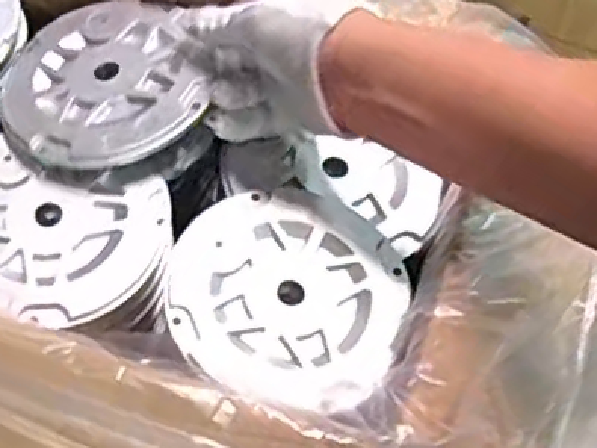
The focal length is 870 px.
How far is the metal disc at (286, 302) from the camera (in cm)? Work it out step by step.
Edges: (164, 300), (411, 300)
Physical span: about 14.0 cm
Span in the image = 411 - 164 = 247 px
Depth = focal length * physical span / span in the image = 870 * 14.0 / 247 = 49.3 cm
